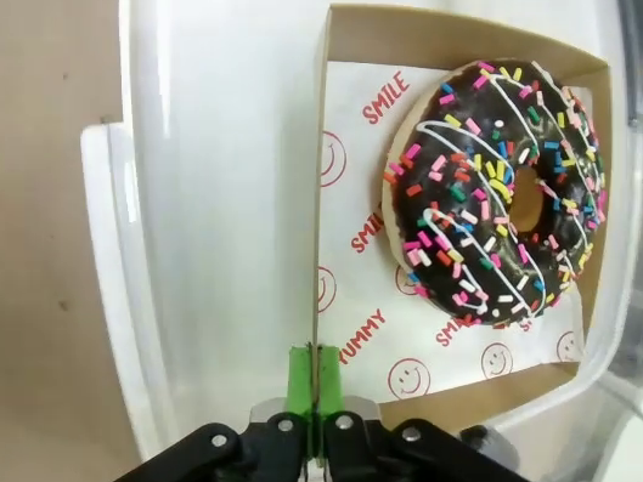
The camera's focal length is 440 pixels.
Prompt: Who's closer to the camera, pixel (550,234) or pixel (299,472)?
Response: pixel (299,472)

Prompt: Which is nearer to us in this shot, pixel (473,187) or pixel (137,312)?
Response: pixel (473,187)

Prompt: Pixel (473,383) from pixel (406,1), distance, in centimetres?
Response: approximately 16.8 cm

Prompt: Give me the range from the camera to pixel (406,1). (in centimetres)
Response: approximately 17.9 cm

